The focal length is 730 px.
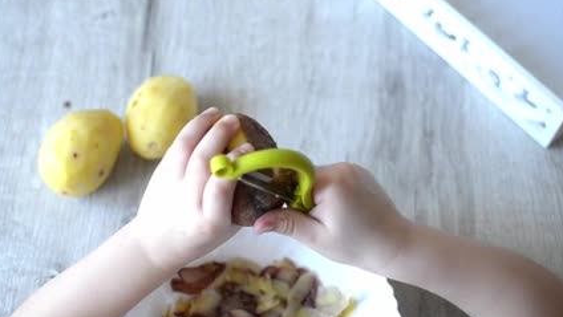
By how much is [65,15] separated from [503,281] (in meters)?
0.51

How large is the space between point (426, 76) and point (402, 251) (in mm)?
267

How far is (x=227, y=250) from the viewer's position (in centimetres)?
59

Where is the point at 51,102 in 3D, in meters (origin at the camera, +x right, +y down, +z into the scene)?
(-0.23, -0.06, 0.71)

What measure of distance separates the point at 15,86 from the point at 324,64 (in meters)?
0.31

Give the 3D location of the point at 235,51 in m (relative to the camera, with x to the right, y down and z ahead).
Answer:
(-0.05, -0.11, 0.75)

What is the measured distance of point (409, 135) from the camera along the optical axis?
0.72 meters

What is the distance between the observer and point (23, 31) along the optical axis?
0.75 metres

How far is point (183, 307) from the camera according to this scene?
23.0 inches

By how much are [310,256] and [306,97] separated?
0.65 ft

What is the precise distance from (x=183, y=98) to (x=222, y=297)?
0.19 m

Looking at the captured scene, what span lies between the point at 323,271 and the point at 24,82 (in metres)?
0.36

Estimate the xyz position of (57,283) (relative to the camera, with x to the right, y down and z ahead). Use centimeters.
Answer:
(-17, 10, 56)

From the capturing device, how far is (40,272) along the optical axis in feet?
2.07

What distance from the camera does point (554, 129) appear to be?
0.69m

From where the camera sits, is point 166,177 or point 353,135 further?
point 353,135

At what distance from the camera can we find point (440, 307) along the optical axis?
0.64m

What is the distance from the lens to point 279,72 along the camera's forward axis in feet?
2.44

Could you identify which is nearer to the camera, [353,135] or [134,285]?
[134,285]

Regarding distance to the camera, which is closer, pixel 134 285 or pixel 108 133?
pixel 134 285

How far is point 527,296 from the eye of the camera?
56cm
